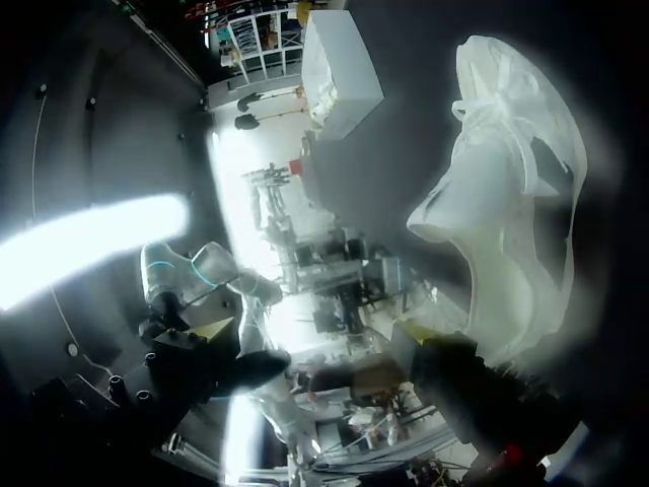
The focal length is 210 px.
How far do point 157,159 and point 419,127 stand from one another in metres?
4.125

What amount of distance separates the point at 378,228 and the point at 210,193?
4.652m

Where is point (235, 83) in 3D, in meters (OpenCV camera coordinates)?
(-1.942, -3.855, 3.729)

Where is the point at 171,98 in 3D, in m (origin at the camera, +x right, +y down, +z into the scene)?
(-3.001, -3.031, 2.844)

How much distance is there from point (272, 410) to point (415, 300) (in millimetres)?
1893

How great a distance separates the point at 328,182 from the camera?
1.275 m

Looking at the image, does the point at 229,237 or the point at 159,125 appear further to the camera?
the point at 229,237

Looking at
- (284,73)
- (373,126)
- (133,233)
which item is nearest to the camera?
(373,126)

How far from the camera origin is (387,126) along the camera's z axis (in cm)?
37.9

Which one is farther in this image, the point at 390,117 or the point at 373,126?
the point at 373,126

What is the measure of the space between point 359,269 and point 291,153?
317.4 cm

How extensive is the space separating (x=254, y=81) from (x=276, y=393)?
215.10 inches

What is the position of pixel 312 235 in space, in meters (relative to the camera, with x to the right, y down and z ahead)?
(-0.098, -0.207, 4.339)

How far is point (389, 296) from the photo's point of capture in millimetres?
2043

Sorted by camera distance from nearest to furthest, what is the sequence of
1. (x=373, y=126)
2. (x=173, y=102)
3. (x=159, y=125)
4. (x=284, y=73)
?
(x=373, y=126) < (x=159, y=125) < (x=173, y=102) < (x=284, y=73)

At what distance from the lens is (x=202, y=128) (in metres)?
3.920

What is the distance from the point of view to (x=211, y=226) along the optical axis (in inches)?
173.89

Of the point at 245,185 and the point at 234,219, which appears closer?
the point at 245,185

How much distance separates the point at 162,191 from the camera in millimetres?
2937

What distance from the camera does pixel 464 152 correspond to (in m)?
0.116

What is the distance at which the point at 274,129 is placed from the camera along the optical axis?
4.144 m

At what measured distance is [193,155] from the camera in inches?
158.30

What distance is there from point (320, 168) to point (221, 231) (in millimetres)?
3812
